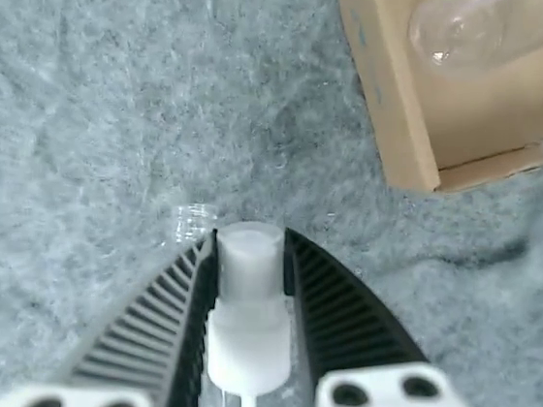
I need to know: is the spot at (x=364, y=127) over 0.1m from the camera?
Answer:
yes
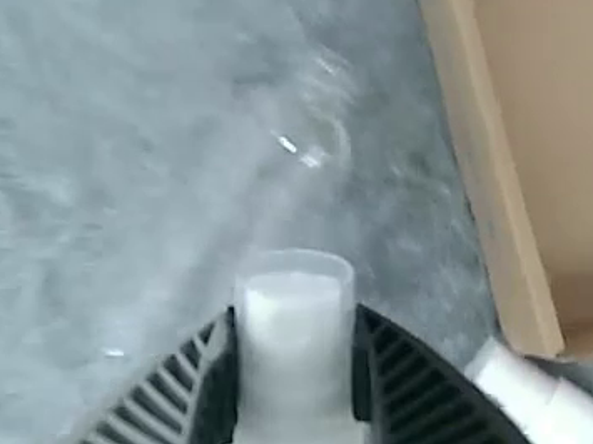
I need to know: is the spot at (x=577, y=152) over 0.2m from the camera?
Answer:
yes
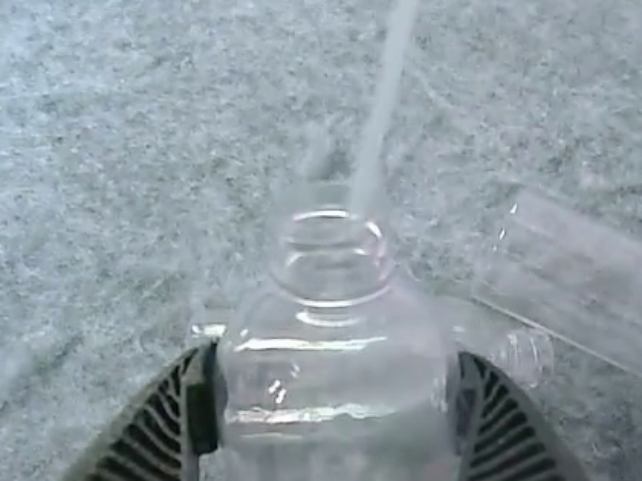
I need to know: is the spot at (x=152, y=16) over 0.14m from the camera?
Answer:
yes
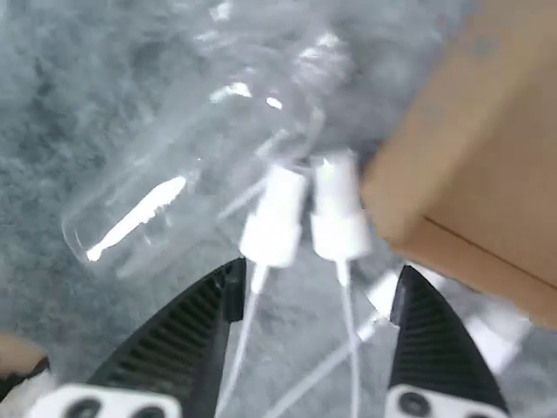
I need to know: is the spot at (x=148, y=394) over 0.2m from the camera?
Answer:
no
